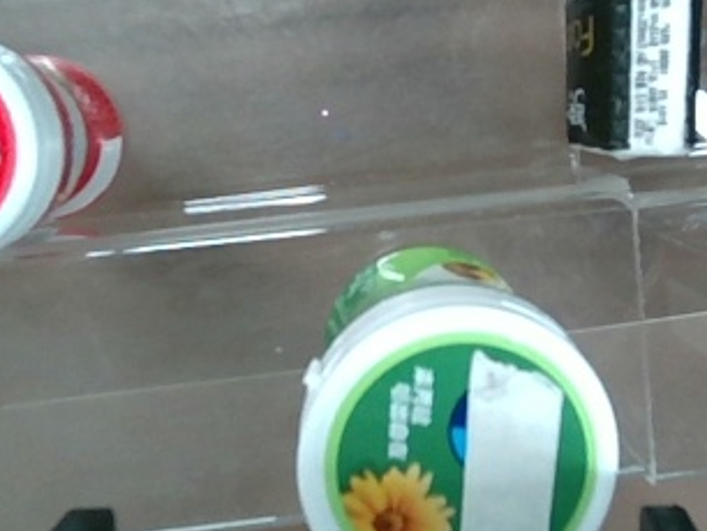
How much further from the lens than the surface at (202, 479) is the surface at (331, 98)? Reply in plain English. The depth offset of the surface at (331, 98) relative to the surface at (202, 479) is 5.1 inches.
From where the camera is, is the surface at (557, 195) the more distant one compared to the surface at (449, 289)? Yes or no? Yes
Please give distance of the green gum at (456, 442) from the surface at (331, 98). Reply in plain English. As the crow flies, the green gum at (456, 442) to the surface at (331, 98) is 9.6 inches.
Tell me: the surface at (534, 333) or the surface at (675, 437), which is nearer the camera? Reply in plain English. In this photo, of the surface at (534, 333) and the surface at (675, 437), the one closer to the camera is the surface at (534, 333).
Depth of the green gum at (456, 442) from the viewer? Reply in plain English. Seen from the camera, the green gum at (456, 442) lies at a depth of 5.8 inches.
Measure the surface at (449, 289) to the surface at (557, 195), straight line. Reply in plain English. A string stretched from the surface at (449, 289) to the surface at (557, 195) would measure 3.3 inches.
